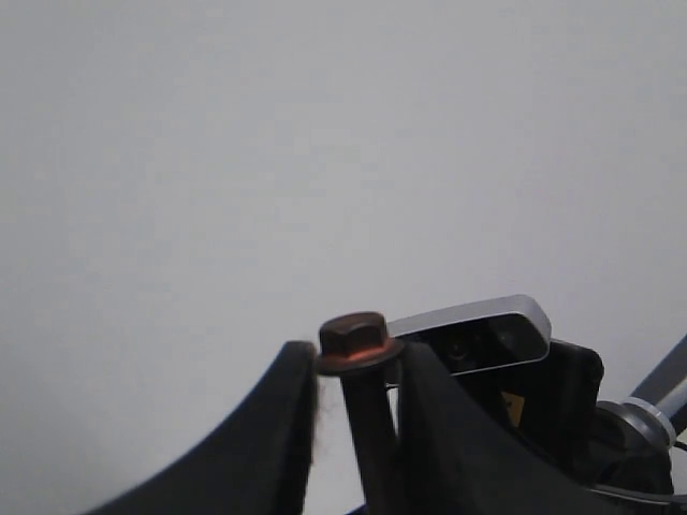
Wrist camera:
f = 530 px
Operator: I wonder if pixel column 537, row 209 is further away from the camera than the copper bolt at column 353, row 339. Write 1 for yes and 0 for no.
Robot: 1
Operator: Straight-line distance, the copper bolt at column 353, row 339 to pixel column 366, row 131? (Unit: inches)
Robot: Best guess: 20.2 inches.
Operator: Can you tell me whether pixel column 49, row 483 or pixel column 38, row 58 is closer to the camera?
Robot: Should be pixel column 38, row 58.
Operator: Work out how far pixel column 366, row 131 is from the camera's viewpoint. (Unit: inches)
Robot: I'd estimate 23.9 inches.
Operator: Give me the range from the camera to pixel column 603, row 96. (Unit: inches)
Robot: Its depth is about 21.8 inches.
